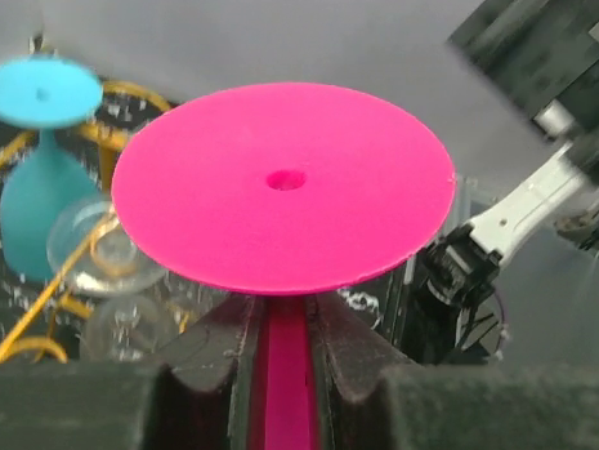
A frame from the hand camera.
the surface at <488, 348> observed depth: 67.8 cm
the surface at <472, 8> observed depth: 67.2 cm
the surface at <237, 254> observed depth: 9.9 cm
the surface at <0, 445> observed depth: 3.1 cm
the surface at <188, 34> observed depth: 83.1 cm
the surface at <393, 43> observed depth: 73.9 cm
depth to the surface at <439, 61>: 73.8 cm
